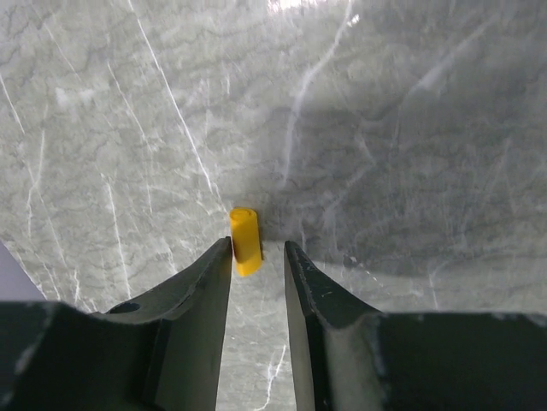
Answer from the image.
Prompt: Looking from the camera, how much further away is the point at (56,238) than the point at (406,215)?
a) 3.5 cm
b) 5.6 cm
c) 8.7 cm
d) 2.3 cm
Response: c

Prompt: depth of the small orange-yellow pen cap seen at (244,241)
a) 14.9 cm
b) 7.1 cm
c) 3.4 cm
Response: a

Prompt: Which one is more distant from the lens: the point at (375,68) or the point at (90,185)?
a) the point at (375,68)
b) the point at (90,185)
Response: b

Prompt: Check whether the point at (182,223) lies at a greater depth than the point at (193,69).
a) Yes
b) No
Response: a

Prompt: dist the point at (375,68) to the point at (407,41) (centimetres)?
Response: 1.1 cm.

Prompt: Range to the point at (407,41)?
a) 4.2 cm
b) 6.4 cm
c) 14.5 cm
d) 9.6 cm
Response: d

